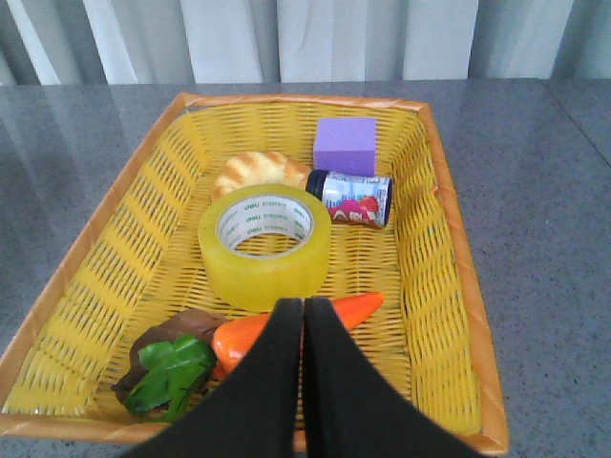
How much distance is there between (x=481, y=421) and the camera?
0.806 feet

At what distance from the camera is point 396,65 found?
2.270 feet

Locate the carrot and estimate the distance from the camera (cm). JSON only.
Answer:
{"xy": [353, 309], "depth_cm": 35.1}

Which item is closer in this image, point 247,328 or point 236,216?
point 247,328

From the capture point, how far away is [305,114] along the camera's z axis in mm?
521

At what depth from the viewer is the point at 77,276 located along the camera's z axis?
1.085ft

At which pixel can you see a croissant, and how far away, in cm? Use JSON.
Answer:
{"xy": [259, 170], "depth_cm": 46.5}

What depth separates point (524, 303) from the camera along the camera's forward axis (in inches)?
15.28

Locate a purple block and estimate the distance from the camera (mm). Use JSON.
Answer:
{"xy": [346, 146], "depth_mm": 447}

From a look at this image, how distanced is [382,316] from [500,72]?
1.593 feet

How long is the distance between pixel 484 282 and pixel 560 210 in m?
0.136

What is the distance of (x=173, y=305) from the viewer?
0.381m

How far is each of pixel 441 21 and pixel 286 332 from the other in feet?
2.092

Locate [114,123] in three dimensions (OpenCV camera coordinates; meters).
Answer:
(-0.244, -0.122, 0.612)

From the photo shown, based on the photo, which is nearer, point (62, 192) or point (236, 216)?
point (236, 216)

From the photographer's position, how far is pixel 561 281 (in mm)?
405

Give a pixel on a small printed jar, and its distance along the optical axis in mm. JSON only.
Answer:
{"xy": [353, 198], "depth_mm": 422}

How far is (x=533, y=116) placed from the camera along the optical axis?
602 millimetres

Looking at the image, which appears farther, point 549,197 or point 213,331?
point 549,197

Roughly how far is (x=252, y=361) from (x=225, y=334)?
9.12 inches

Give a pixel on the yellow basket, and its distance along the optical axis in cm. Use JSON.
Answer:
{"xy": [123, 200], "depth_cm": 39.3}

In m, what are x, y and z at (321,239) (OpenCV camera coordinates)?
(0.015, 0.017, 0.370)
